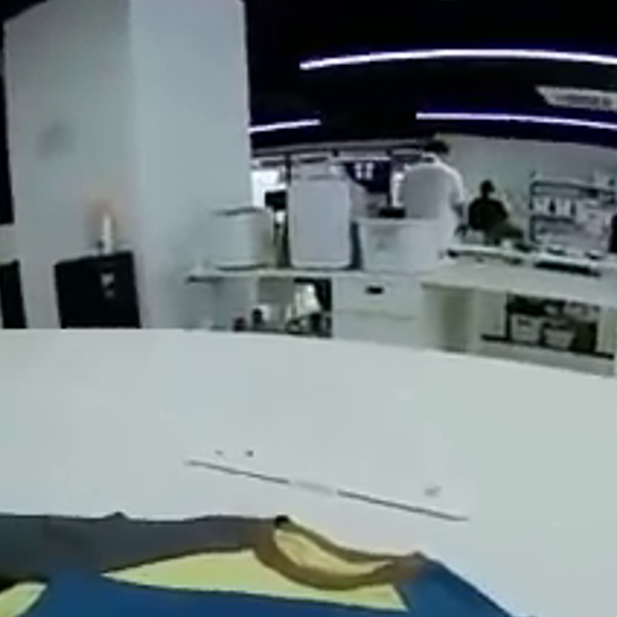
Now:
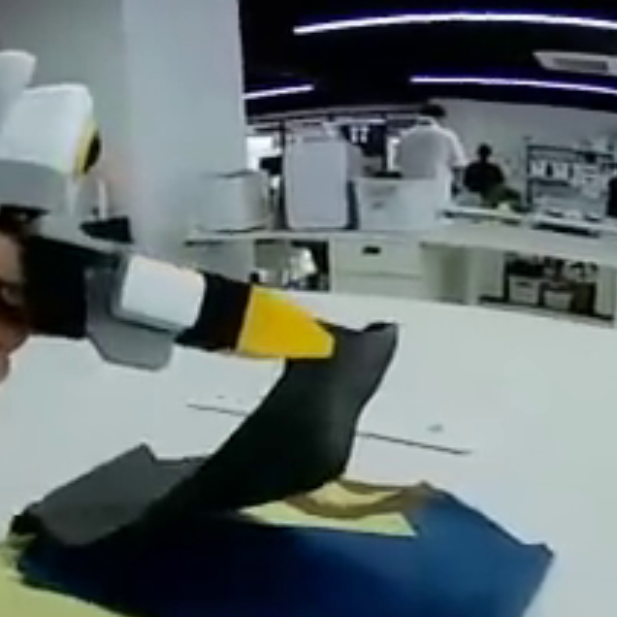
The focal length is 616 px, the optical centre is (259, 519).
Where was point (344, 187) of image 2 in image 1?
[348, 227]
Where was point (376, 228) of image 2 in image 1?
[379, 268]
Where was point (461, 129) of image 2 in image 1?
[464, 165]
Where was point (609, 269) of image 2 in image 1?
[611, 309]
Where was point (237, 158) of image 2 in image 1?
[241, 193]
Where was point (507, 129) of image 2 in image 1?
[511, 165]
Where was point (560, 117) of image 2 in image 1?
[563, 153]
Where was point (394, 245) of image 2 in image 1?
[396, 286]
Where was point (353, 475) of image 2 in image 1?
[346, 543]
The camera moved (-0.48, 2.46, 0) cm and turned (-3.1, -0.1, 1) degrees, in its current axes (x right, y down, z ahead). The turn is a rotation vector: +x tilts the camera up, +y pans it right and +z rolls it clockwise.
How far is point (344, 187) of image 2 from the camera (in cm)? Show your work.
Match in image 1: (348, 227)
Lens distortion: too large to triangulate
Depth ≈ 223.2 cm
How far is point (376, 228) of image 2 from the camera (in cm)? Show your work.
Match in image 1: (379, 268)
Lens distortion: too large to triangulate
Depth ≈ 226.4 cm
